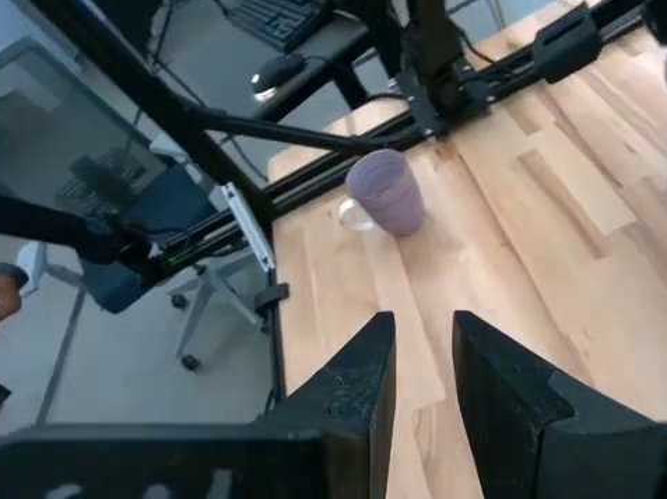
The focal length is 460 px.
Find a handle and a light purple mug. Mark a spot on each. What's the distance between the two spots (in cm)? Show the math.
Handle: at (365, 225), depth: about 63.4 cm
Light purple mug: at (381, 183), depth: about 60.6 cm
Difference across the image: about 5.9 cm
Depth difference = 63.4 - 60.6 = 2.8 cm
Distance = sqrt(difference across the image^2 + depth difference^2) = sqrt(5.9^2 + 2.8^2) = 6.5 cm
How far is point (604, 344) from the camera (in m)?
0.449
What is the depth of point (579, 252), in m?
0.518
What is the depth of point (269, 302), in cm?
67.8
